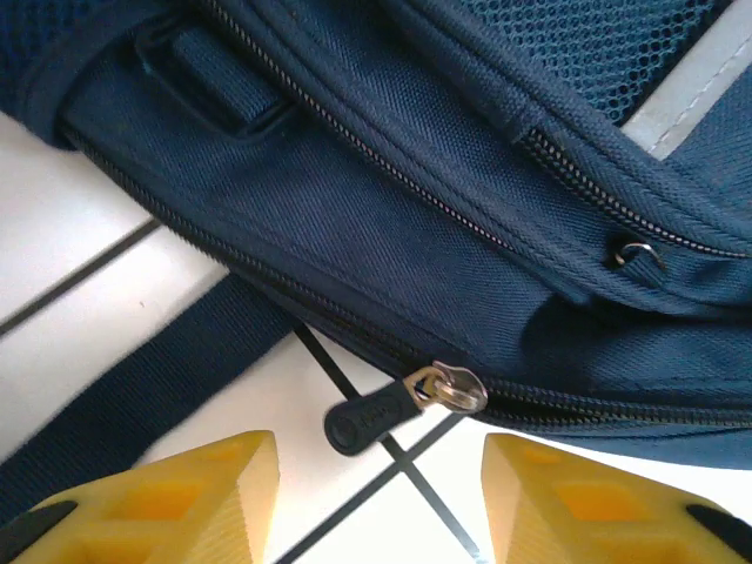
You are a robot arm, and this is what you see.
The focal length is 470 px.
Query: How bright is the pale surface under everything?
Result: Very bright, partly washed out
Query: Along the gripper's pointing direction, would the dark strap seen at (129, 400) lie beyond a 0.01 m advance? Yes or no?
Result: Yes.
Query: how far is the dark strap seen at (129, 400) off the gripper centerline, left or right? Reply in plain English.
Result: Relative to the jaws, the side-to-side position of the dark strap seen at (129, 400) is 0.067 m to the left.
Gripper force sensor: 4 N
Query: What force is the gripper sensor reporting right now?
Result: The gripper force sensor reads 4 N.
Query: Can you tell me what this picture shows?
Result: A close-up of a navy blue bag with several zippers lying on a white tiled surface, with two yellow gripper fingers at the bottom edge.
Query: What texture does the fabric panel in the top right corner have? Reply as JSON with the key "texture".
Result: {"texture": "mesh"}
